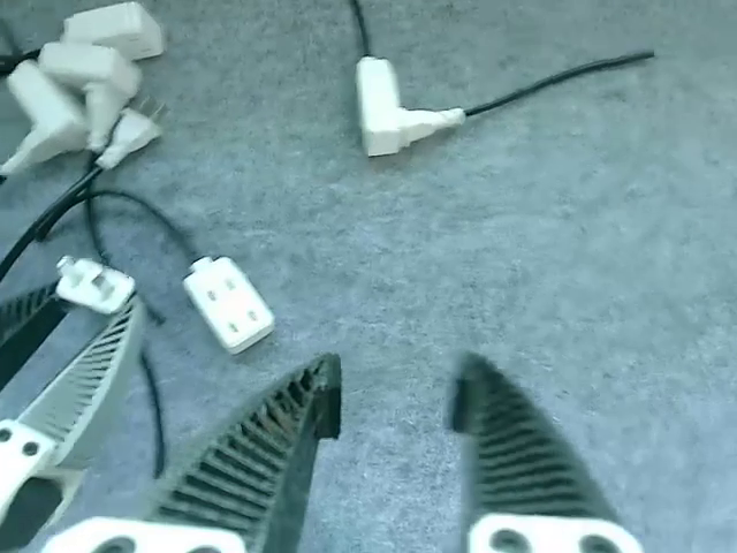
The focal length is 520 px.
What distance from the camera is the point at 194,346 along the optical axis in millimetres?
296

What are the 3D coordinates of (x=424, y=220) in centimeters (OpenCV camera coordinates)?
(2.6, -3.3, 30.5)

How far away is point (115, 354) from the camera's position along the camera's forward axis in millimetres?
190

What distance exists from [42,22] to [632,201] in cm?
39.0

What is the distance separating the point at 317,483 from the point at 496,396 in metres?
0.198

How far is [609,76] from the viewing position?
0.318m

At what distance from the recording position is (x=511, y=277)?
0.978ft

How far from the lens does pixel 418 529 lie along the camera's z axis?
0.276m

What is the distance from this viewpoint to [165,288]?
303 millimetres

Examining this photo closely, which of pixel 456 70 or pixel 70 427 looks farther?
pixel 456 70

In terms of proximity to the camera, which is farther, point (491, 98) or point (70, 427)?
point (491, 98)

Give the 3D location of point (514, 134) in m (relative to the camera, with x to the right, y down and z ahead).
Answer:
(0.081, -0.086, 0.314)

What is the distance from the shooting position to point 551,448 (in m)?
0.096

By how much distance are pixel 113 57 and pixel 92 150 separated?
5.5cm

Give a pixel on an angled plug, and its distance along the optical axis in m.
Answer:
(381,104), 0.288 m

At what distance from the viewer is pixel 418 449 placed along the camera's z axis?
283mm

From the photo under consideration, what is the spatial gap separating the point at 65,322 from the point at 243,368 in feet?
0.356
